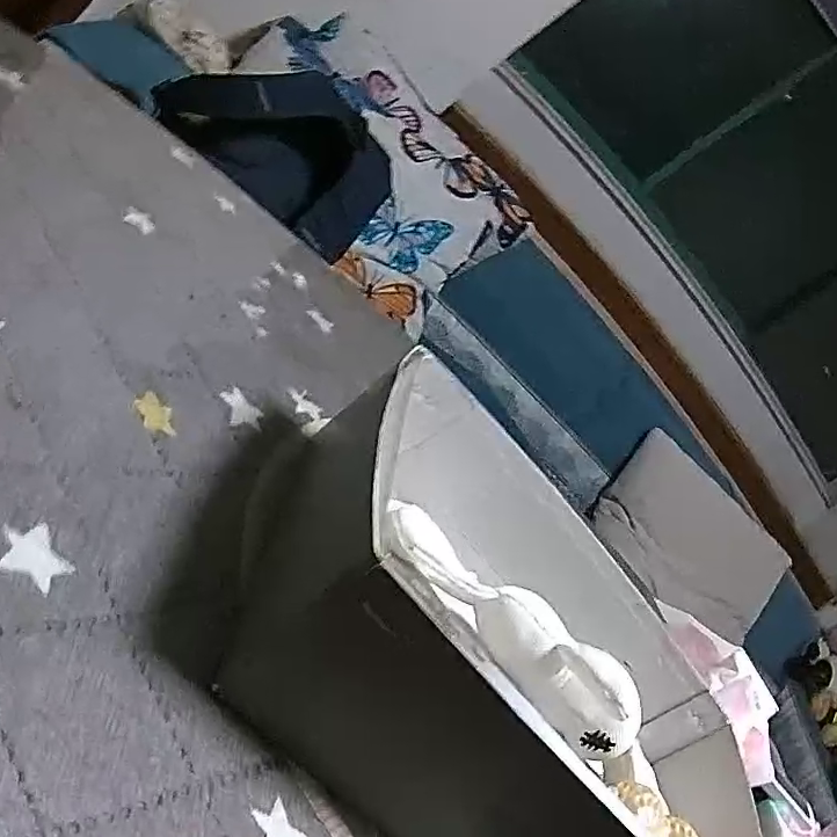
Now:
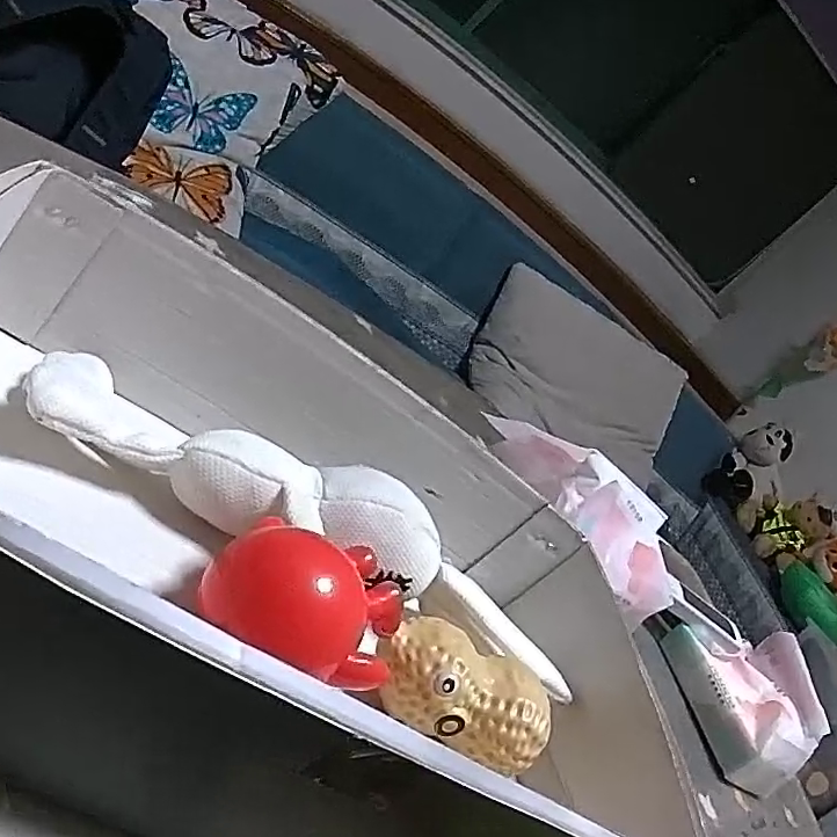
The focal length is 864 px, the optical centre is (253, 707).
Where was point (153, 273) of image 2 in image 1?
[477, 455]
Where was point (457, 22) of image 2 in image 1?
[637, 181]
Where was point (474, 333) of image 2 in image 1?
[603, 487]
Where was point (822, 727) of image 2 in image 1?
out of view
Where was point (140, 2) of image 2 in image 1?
[365, 115]
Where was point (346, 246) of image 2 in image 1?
[502, 383]
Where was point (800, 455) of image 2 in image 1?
out of view
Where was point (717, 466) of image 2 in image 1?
[801, 652]
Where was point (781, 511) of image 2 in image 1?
out of view
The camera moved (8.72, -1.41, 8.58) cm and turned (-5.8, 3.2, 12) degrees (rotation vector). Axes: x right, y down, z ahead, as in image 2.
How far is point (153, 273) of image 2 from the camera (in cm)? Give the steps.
In image 1: (477, 455)
Lens distortion: too large to triangulate
Estimated depth: about 27.7 cm
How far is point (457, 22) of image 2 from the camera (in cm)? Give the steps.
In image 1: (637, 181)
Lens distortion: too large to triangulate
Estimated depth: about 190.5 cm
